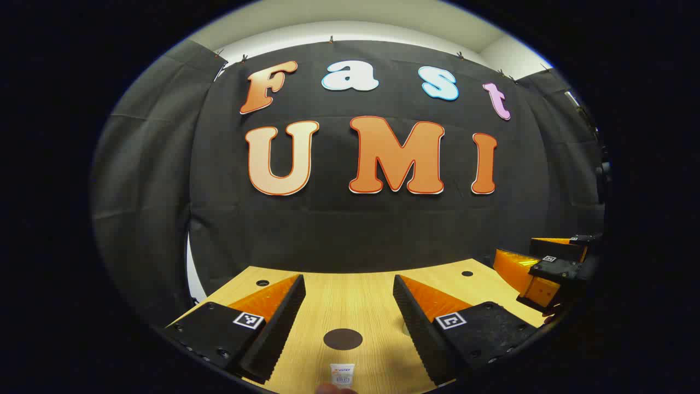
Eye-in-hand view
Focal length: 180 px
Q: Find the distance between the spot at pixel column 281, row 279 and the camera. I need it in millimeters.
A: 655 millimeters
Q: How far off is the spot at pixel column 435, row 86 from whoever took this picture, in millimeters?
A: 644 millimeters
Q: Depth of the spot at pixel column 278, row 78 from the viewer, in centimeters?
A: 66.0 centimeters
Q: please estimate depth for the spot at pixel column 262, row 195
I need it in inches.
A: 27.8 inches
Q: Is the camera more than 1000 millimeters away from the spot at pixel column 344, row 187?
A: nope
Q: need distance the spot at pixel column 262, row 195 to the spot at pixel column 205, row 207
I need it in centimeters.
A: 33.0 centimeters
